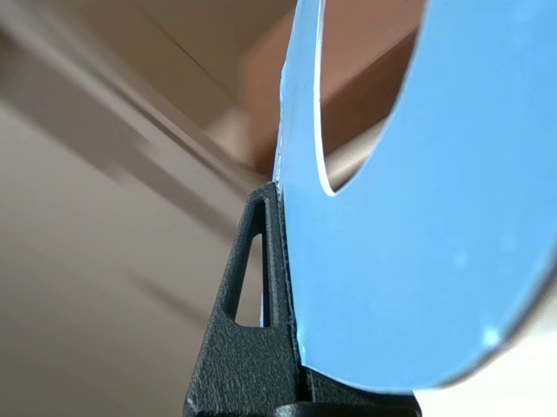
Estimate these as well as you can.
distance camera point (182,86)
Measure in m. Approx. 1.080 metres.
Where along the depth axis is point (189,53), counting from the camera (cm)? Approx. 102.9 centimetres.
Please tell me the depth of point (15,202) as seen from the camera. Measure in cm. Approx. 53.4 centimetres.
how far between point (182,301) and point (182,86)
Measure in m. Approx. 0.614 metres.
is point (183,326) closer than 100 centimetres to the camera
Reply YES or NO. YES.
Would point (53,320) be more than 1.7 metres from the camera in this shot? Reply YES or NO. NO.
